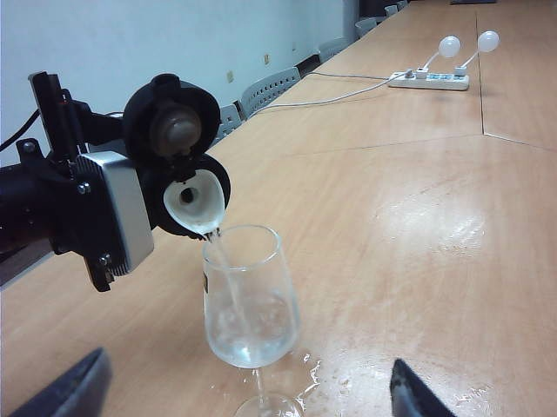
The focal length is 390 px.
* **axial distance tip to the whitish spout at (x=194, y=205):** 18 cm.
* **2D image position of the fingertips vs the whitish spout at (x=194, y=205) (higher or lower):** Lower.
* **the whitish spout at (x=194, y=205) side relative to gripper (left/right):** Left.
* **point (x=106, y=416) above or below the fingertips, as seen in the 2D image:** Below.
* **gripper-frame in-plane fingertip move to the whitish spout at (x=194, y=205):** Left by 6 cm and down by 7 cm.
